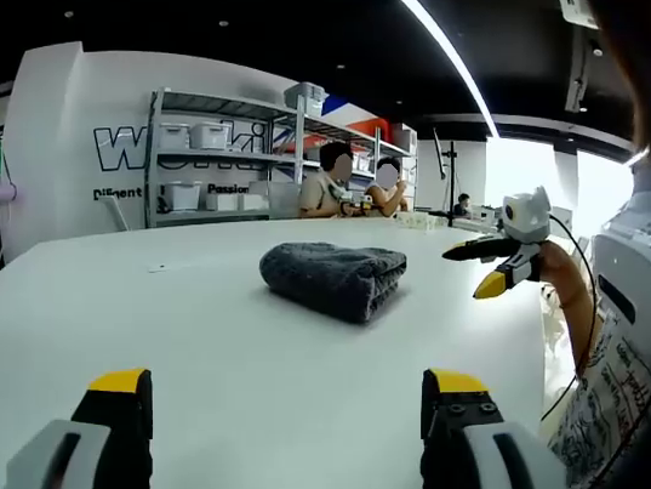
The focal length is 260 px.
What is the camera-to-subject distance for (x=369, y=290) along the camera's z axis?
0.975ft

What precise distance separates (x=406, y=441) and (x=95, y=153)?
113.79 inches

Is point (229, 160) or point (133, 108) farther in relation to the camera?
point (229, 160)

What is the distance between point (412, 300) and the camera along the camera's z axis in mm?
389

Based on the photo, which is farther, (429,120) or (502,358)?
(429,120)

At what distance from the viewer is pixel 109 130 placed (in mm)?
1667

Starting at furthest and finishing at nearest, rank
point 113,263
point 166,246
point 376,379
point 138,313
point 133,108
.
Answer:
1. point 133,108
2. point 166,246
3. point 113,263
4. point 138,313
5. point 376,379

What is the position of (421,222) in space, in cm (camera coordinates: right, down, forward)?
(56.1, -13.0, 142.4)

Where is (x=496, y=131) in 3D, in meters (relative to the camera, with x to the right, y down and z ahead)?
(3.537, -2.299, 3.988)

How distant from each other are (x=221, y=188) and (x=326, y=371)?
2.947 meters

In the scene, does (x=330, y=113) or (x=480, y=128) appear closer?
(x=330, y=113)

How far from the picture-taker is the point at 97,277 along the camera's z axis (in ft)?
1.127

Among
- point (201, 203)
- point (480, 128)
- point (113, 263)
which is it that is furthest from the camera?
point (480, 128)

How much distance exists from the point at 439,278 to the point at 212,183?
2.777 metres

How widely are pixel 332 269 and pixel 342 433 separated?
0.201 meters

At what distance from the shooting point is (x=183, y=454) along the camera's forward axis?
0.101 metres

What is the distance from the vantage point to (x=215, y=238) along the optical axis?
0.761 m

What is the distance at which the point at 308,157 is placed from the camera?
340.6cm

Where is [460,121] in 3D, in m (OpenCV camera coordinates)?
(3.383, -3.010, 5.170)

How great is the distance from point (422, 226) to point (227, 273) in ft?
4.054

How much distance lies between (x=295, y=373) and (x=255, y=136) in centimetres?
329.1

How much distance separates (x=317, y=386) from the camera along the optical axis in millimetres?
191

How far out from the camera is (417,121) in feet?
17.315
